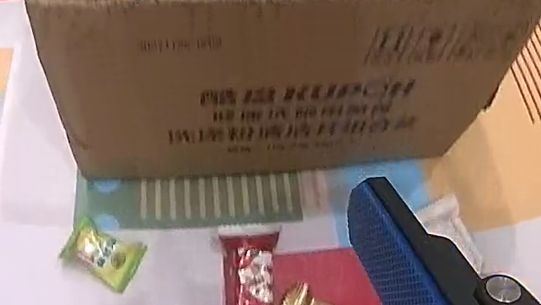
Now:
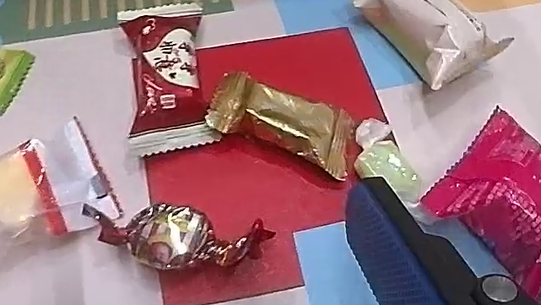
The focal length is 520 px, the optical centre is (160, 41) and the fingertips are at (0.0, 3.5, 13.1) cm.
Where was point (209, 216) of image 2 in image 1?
out of view
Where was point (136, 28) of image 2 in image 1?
[231, 244]
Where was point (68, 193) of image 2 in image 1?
out of view
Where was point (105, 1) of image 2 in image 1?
[203, 202]
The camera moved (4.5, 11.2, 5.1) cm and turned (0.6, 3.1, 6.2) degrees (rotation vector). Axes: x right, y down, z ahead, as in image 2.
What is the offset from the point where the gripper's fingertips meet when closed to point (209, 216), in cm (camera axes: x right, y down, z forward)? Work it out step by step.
Match in image 1: out of view, so can't triangulate
Depth by eye ≈ 17.3 cm
Right of the camera ≈ 1.7 cm
Down from the camera ≈ 6.1 cm
Offset = (right, down, depth) - fingertips = (1.7, 6.1, 17.3) - (0.0, 3.5, 13.1) = (1.7, 2.6, 4.2) cm
Between the fingers? no
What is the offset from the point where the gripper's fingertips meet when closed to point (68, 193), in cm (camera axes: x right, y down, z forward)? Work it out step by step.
Match in image 1: out of view, so can't triangulate
Depth by eye ≈ 17.3 cm
Right of the camera ≈ -3.2 cm
Down from the camera ≈ 5.3 cm
Offset = (right, down, depth) - fingertips = (-3.2, 5.3, 17.3) - (0.0, 3.5, 13.1) = (-3.2, 1.8, 4.2) cm
Between the fingers? no
